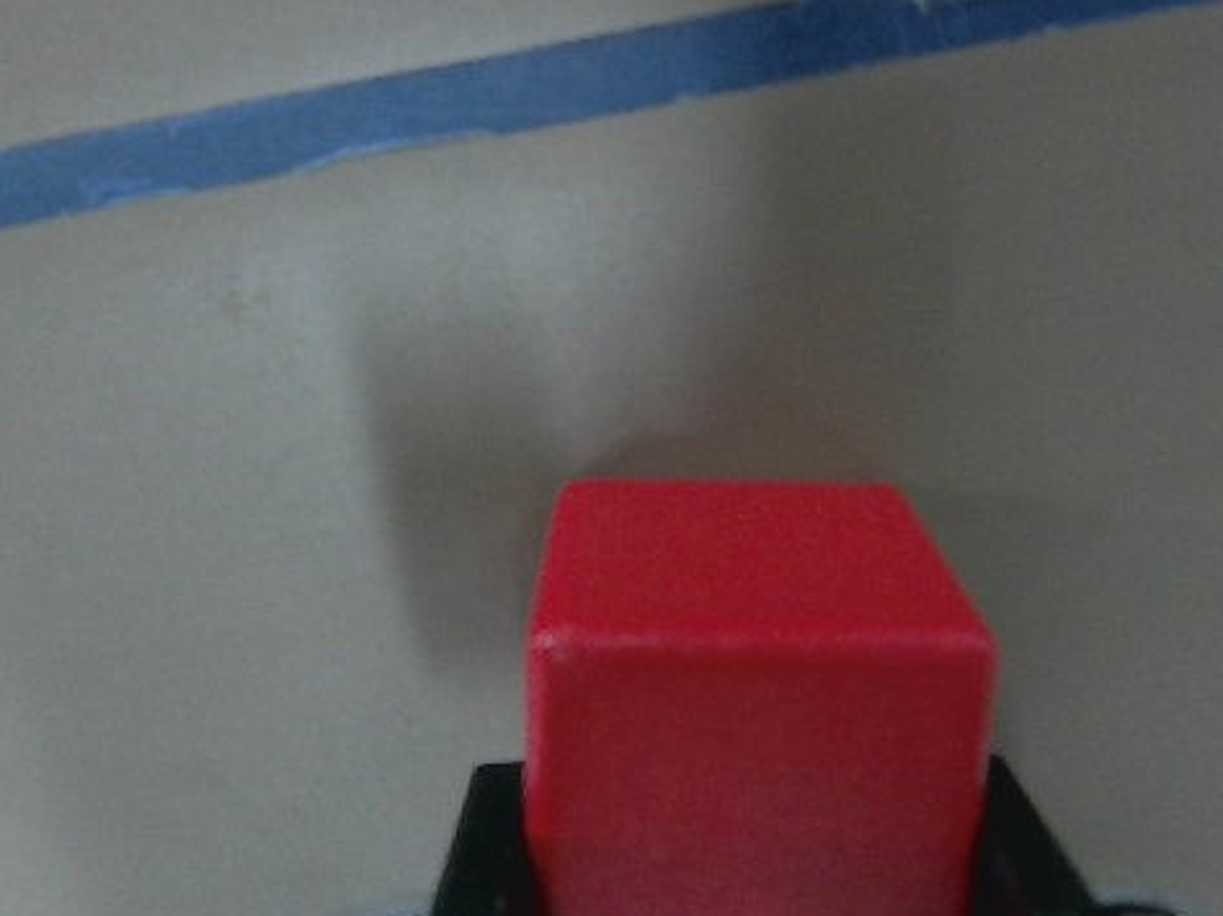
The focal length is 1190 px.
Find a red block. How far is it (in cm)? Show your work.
Position in the image: (765, 661)
Endpoints: (531, 743), (985, 751)
Size in the image = √((985 - 531)² + (751 - 743)²) = 454 px
Real size ≈ 4.9 cm
Depth = focal length × real size / size in the image = 1190 × 4.9 / 454 = 12.8 cm
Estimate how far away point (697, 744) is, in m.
0.126
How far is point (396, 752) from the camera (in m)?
0.188
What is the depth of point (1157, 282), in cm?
16.9
